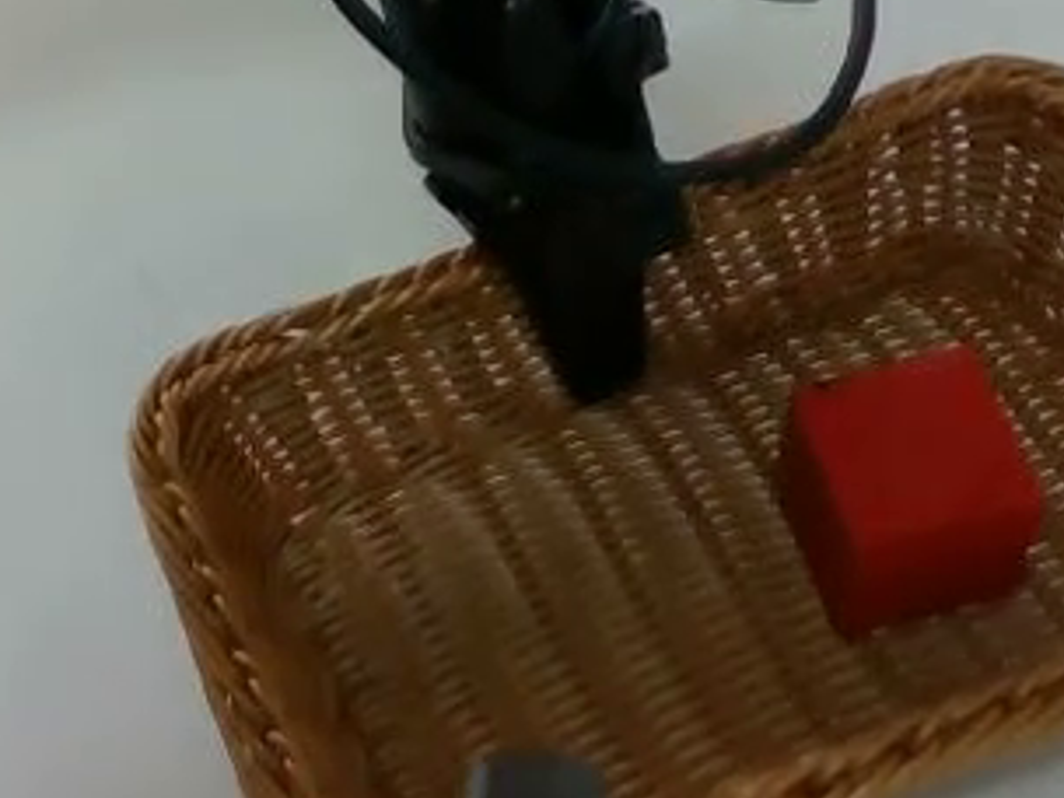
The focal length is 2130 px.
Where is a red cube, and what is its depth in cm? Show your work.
Position in the image: (904, 477)
Opposite edges: (876, 373), (942, 609)
Apparent size = √((942 − 876)² + (609 − 373)²) = 245 px
Actual size ≈ 6.8 cm
Depth = focal length × actual size / apparent size = 2130 × 6.8 / 245 = 59.1 cm
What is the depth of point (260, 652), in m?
0.53
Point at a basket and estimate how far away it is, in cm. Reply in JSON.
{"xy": [439, 565], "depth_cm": 60.8}
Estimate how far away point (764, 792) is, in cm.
49.5
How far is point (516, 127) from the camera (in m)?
0.53
